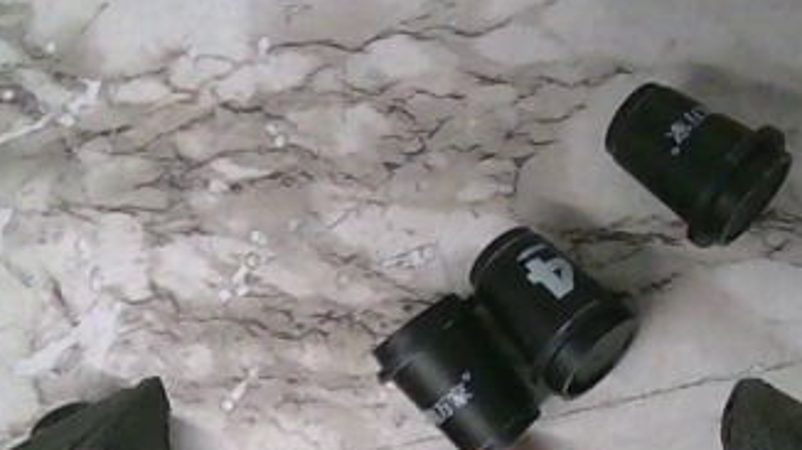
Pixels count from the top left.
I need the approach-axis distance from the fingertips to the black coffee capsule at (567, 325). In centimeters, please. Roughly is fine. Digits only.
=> 7
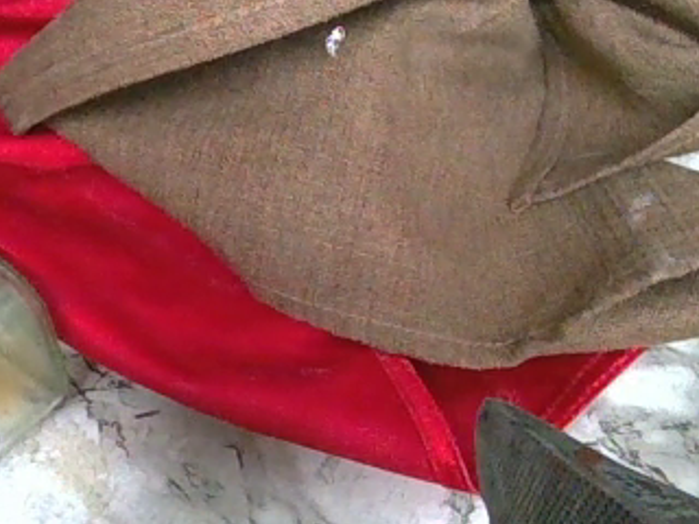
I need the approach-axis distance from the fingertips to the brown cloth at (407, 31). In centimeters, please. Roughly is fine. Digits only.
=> 14
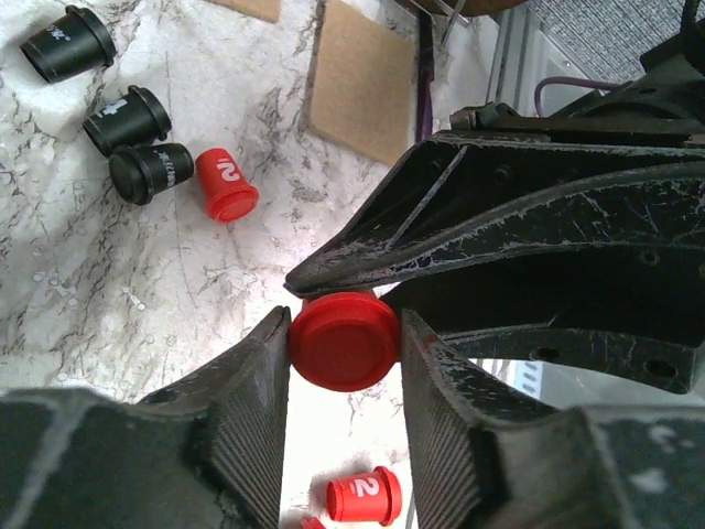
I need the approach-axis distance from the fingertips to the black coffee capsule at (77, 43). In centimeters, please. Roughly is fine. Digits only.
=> 18
